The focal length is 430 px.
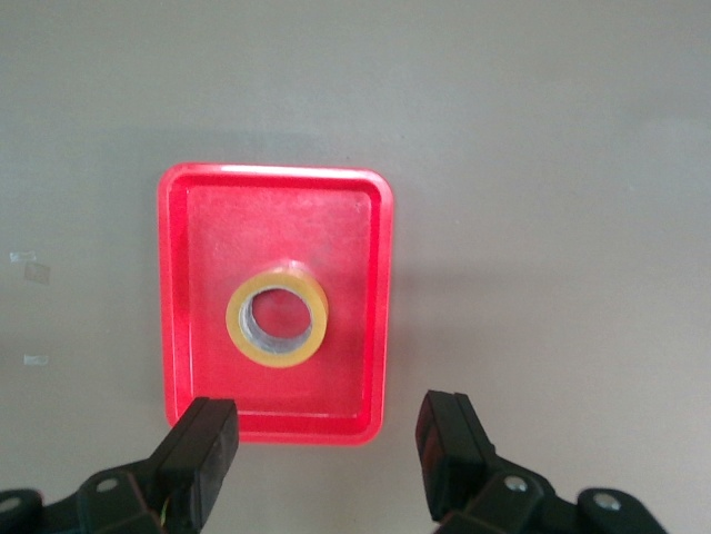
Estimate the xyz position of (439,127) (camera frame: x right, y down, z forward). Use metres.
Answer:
(0.094, -0.164, 0.498)

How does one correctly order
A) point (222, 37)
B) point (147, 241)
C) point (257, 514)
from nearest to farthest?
point (222, 37) → point (147, 241) → point (257, 514)

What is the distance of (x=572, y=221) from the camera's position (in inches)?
20.32

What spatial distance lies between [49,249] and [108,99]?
7.67 inches

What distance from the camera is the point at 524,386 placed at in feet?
1.806

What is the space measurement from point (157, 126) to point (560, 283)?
1.698 feet

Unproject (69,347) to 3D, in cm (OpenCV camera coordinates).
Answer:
(-36.5, 10.0, 53.9)

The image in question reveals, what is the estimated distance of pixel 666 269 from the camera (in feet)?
1.727

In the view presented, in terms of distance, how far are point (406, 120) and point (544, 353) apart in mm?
335

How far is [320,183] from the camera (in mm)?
494

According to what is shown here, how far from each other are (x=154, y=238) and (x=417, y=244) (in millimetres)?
317

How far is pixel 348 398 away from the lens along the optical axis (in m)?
0.551

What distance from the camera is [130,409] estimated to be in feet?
1.815

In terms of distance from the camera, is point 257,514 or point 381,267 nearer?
point 381,267

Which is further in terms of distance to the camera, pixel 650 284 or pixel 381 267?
pixel 650 284

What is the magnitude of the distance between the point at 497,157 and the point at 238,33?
0.328m

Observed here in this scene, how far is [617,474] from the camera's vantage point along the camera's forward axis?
572mm

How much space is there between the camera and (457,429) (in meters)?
0.198

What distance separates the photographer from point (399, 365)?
0.546 metres

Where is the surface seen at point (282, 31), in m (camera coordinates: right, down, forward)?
(-0.085, -0.267, 0.481)

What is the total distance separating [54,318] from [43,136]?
0.220 meters

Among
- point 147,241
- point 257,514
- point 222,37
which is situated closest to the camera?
point 222,37
